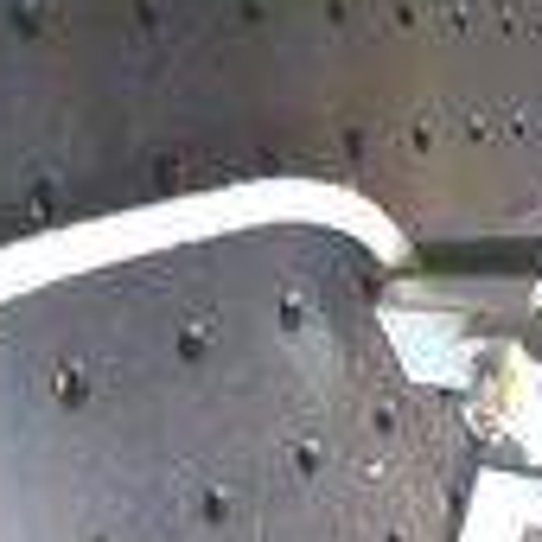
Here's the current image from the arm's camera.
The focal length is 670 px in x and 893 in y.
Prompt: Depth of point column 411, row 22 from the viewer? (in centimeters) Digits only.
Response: 18.2

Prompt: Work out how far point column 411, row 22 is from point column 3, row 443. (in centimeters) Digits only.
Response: 13.6

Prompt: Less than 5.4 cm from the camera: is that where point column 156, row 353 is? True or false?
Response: False

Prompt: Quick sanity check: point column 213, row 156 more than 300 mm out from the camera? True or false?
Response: False

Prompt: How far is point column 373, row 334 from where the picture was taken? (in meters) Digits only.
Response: 0.165

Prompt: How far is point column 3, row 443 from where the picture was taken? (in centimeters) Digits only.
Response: 10.8

